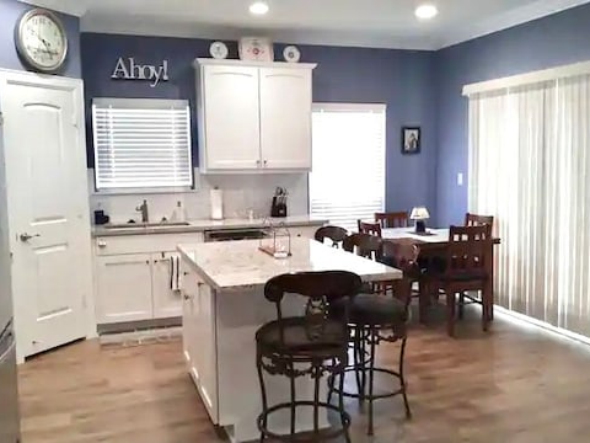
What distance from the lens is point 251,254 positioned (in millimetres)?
3721

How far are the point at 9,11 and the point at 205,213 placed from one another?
7.69 feet

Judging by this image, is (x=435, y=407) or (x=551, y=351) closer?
(x=435, y=407)

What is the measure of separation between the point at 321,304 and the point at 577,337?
2.87 m

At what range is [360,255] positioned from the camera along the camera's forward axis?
168 inches

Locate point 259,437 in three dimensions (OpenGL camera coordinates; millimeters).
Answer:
(-177, -1097, -3211)

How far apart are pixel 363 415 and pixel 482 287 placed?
79.7 inches

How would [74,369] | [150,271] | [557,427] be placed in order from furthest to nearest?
[150,271], [74,369], [557,427]

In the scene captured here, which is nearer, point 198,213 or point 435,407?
point 435,407

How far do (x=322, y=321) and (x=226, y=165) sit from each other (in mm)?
3006

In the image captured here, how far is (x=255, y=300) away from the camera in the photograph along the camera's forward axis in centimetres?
311

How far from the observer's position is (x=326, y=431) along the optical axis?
3.31 meters

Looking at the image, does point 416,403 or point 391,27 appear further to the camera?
point 391,27

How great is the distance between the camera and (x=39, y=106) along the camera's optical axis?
4.60 meters

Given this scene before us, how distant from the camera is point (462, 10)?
5.14 metres

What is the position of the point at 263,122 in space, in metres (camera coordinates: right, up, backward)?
(-0.28, 0.88, -5.62)

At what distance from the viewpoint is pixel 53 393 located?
13.0 feet

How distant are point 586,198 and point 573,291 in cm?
72

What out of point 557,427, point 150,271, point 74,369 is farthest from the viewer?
point 150,271

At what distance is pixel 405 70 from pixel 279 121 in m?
1.63

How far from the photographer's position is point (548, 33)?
16.3 ft

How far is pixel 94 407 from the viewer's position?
12.2ft

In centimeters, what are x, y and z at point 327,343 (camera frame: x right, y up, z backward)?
(14, -54, -277)
